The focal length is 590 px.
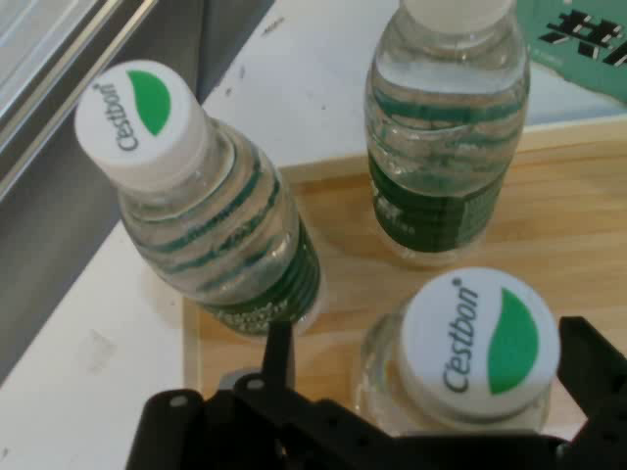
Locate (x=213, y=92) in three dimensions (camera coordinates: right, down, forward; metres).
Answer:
(-0.067, -0.095, 0.396)

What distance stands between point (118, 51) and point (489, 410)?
0.43m

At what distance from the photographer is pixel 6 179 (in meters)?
0.43

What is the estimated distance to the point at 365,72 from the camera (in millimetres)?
384

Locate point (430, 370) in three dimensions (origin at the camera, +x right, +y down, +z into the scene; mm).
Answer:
(26, 30, 132)

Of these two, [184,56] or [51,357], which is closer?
[51,357]

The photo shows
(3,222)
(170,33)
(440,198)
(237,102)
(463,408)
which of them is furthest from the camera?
(170,33)

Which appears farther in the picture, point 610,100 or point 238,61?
point 238,61

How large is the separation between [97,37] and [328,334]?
284mm

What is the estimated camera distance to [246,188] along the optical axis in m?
0.20

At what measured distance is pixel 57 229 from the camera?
1.725 feet

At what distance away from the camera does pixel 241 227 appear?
201mm

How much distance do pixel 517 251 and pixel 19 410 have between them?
0.29 metres

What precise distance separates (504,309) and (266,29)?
1.060 feet

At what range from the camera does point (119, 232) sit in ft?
1.20

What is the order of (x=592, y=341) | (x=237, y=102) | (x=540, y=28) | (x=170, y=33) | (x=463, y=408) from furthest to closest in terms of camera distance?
(x=170, y=33), (x=237, y=102), (x=540, y=28), (x=592, y=341), (x=463, y=408)

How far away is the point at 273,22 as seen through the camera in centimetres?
41.0

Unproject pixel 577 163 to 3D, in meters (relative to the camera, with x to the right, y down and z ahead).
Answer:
(0.148, -0.040, 0.337)

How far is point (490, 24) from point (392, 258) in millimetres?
179

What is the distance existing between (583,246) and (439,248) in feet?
0.28

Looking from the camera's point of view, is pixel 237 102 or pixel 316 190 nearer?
pixel 316 190

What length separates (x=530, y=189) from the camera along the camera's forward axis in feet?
1.10

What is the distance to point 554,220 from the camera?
0.33 metres
